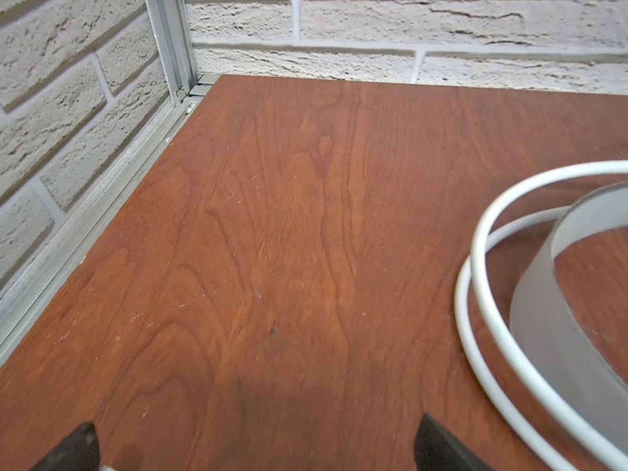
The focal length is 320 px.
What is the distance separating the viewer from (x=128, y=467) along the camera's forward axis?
0.13 meters

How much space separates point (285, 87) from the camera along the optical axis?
38.3 centimetres

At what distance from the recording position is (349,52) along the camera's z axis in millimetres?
402

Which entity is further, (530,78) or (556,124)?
(530,78)

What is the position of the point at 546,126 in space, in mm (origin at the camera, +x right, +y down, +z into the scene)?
(198, -88, 327)

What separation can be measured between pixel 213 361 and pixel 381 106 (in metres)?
0.29

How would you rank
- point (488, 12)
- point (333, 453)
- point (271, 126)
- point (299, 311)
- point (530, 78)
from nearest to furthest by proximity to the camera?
point (333, 453) < point (299, 311) < point (271, 126) < point (488, 12) < point (530, 78)

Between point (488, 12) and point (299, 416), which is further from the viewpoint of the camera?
point (488, 12)

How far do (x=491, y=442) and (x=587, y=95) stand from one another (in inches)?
13.42

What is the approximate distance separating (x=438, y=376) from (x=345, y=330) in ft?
0.16

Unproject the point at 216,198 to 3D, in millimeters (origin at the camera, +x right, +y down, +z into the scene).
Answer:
(-83, -28, 257)

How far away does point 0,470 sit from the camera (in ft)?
0.42

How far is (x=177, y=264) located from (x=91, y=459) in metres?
0.15

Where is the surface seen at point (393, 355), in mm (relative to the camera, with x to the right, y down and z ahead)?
(41, 61, 179)

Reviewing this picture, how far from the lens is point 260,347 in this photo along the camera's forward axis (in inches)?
6.95

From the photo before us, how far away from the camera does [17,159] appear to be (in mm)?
220

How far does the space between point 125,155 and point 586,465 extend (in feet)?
1.39

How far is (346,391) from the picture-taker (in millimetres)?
165

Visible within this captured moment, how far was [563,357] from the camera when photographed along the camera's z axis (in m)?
0.15

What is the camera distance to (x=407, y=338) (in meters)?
0.19

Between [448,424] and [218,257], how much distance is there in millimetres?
158

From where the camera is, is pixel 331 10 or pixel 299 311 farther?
pixel 331 10

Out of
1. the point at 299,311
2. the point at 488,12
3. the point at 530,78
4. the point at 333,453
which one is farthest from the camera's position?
the point at 530,78
